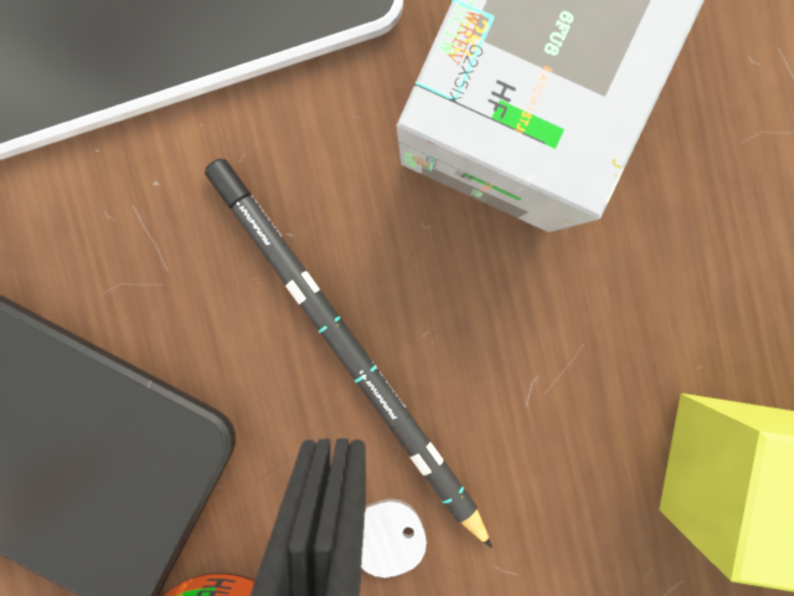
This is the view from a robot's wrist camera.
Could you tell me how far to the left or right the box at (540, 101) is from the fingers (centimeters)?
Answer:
Right by 4.4 cm
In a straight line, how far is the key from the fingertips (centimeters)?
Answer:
About 9.1 cm
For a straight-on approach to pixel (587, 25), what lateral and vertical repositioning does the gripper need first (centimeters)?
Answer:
Right by 5.4 cm and up by 8.8 cm
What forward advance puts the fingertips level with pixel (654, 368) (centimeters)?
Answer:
About 7.6 cm
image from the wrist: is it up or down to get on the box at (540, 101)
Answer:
Up
